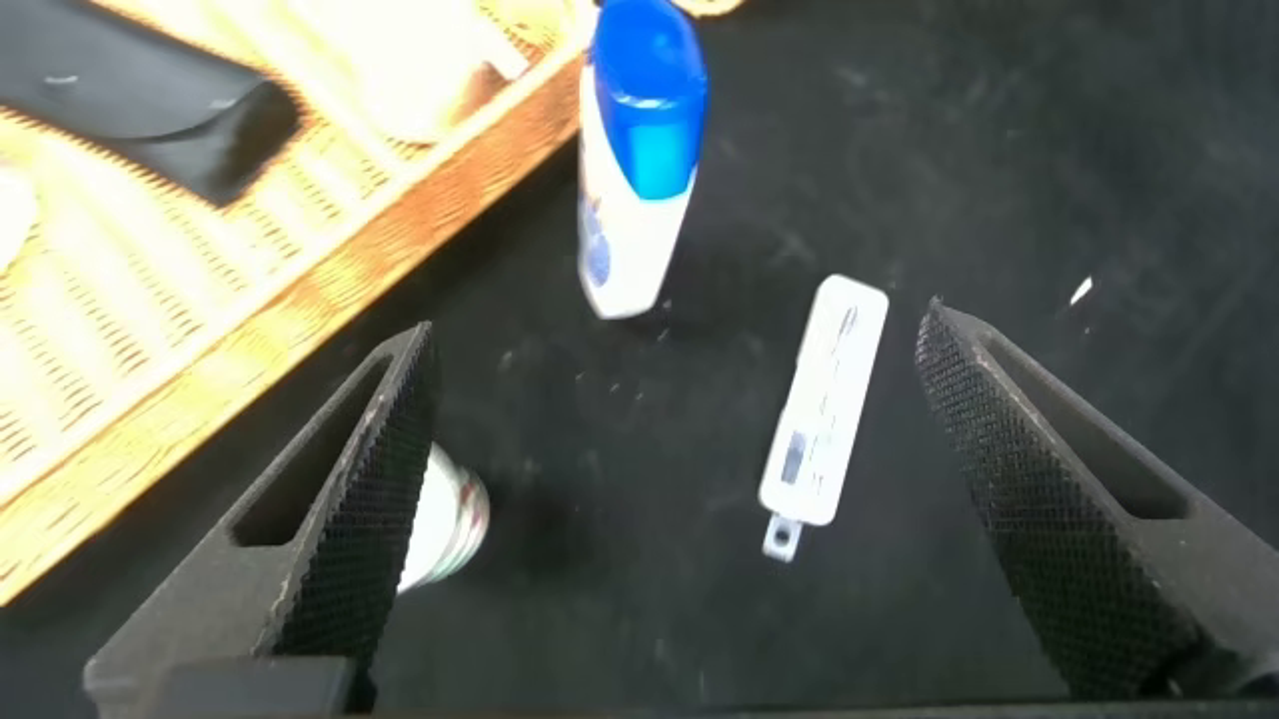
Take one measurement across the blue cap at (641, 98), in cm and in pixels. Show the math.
Actual span ≈ 3.1 cm
Edges: (600, 105), (706, 88)
Span in the image = √((706 - 600)² + (105 - 88)²) = 107 px
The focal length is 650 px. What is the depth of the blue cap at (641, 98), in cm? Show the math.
Depth = focal length · actual span / span in the image = 650 · 3.1 / 107 = 18.8 cm
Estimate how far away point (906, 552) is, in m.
0.309
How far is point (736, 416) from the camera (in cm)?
32.3
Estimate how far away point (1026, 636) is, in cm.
30.2
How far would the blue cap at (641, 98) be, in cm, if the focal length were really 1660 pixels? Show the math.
Depth = focal length · actual span / span in the image = 1660 · 3.1 / 107 = 48.1 cm
